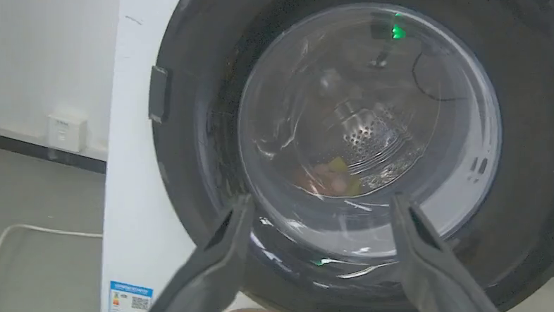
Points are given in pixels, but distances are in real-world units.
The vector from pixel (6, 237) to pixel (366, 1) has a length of 896 mm.
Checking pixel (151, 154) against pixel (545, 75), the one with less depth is pixel (545, 75).
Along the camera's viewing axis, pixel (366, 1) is 388 mm out.
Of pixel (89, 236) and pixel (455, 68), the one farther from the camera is pixel (89, 236).
